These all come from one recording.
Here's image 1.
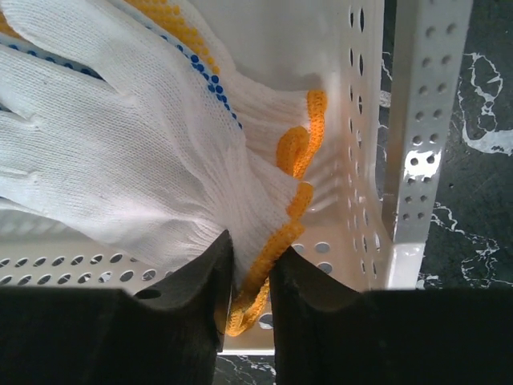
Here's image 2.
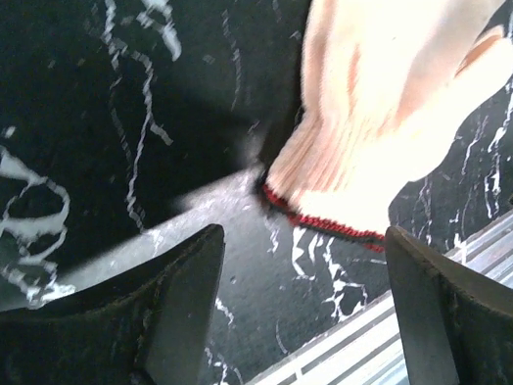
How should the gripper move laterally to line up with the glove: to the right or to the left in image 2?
right

